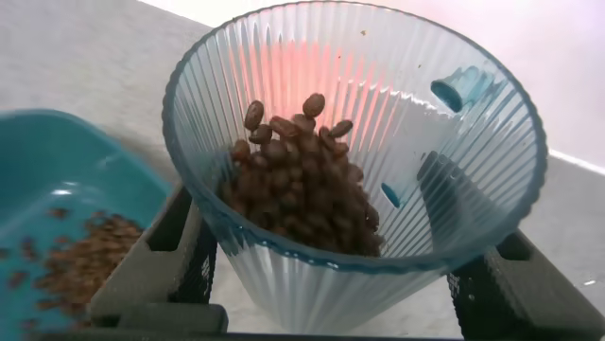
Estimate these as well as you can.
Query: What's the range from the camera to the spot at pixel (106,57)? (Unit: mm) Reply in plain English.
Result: Roughly 403 mm.
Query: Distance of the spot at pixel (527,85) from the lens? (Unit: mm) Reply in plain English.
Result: Looks like 359 mm.
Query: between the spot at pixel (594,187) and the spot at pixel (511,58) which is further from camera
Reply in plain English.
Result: The more distant is the spot at pixel (594,187).
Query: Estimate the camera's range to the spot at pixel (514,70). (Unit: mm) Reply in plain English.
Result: 352 mm.
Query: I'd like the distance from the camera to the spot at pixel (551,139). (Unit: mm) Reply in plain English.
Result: About 404 mm.
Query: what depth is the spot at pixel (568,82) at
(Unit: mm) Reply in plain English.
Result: 342 mm.
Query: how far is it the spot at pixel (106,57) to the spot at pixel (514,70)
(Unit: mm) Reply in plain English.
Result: Best guess: 509 mm.
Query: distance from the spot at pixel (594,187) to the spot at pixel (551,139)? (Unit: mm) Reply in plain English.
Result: 83 mm
